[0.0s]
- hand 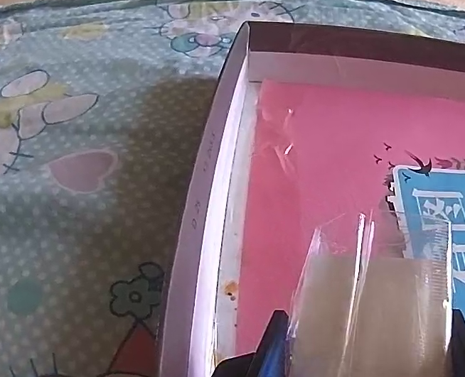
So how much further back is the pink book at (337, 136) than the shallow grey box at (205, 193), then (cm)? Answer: 5.9
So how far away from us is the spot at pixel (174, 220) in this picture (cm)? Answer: 18.3
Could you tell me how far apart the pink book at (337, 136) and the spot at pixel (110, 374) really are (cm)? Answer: 15.1
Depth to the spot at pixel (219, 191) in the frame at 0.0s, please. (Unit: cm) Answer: 17.8
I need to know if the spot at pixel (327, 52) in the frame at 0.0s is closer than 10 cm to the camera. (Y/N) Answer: N
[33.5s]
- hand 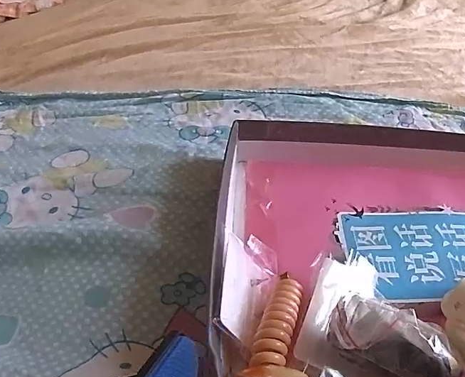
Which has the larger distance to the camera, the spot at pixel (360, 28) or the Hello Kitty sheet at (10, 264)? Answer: spot at pixel (360, 28)
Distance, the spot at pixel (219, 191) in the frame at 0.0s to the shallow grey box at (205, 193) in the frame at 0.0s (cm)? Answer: 2.4
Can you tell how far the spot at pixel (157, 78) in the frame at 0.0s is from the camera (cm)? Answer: 24.9
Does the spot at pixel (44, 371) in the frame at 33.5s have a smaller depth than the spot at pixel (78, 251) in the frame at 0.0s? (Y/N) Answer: N
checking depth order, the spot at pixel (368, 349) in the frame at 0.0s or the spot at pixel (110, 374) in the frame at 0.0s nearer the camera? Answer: spot at pixel (368, 349) in the frame at 0.0s
